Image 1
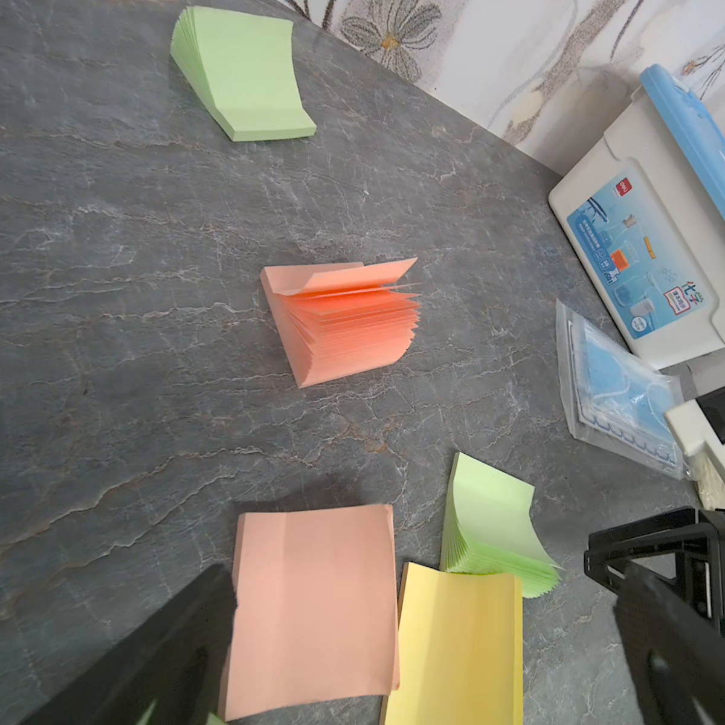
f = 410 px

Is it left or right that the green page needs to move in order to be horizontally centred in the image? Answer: Right
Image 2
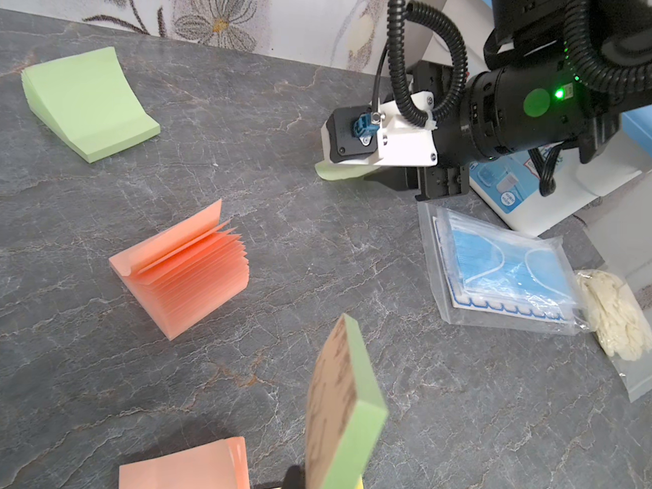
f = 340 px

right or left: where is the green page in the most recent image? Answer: Left
